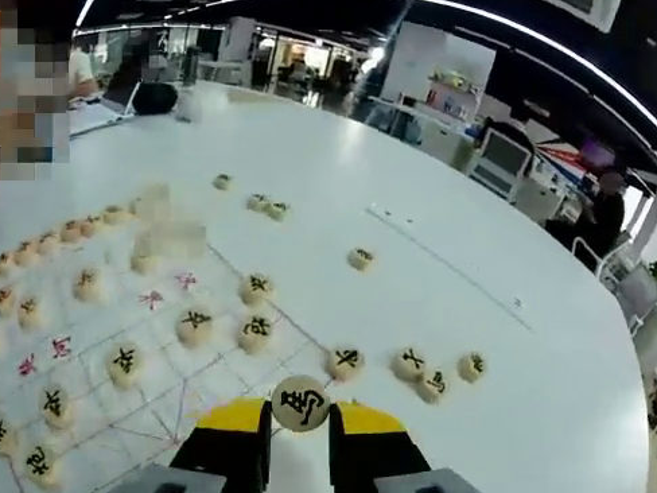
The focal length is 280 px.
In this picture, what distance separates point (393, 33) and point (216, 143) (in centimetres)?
493.6

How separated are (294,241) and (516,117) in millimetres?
2540

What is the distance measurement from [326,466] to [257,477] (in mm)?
105

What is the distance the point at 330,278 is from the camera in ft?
0.873

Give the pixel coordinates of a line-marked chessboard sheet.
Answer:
(151,395)

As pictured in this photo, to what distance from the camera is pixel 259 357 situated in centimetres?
17.9

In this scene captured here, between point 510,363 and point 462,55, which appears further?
point 462,55

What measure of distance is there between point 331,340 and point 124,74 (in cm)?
89.8

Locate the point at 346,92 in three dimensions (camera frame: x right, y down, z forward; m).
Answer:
(0.380, -2.761, 4.563)

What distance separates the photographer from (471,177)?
2320 millimetres

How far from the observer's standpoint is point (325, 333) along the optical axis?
0.212 m

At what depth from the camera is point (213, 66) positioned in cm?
443.3

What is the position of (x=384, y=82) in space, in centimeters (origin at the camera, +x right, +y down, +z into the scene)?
(98.3, -272.7, 412.6)

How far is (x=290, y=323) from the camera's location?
8.28 inches

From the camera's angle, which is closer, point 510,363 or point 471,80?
point 510,363

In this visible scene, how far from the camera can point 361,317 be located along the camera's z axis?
236mm

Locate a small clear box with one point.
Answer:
(166, 229)

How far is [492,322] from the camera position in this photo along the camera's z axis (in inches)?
10.93

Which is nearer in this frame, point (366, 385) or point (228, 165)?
point (366, 385)
